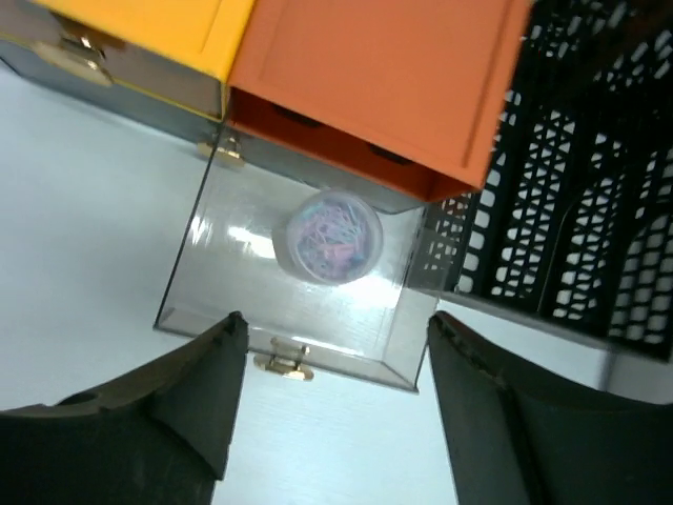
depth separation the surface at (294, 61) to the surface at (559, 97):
20.7 cm
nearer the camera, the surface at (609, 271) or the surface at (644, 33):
the surface at (644, 33)
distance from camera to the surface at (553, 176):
45.9 cm
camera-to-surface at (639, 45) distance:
36.4 cm
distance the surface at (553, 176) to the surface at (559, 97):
8.3 cm
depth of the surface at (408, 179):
31.7 cm
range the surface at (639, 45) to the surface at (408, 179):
25.3 cm
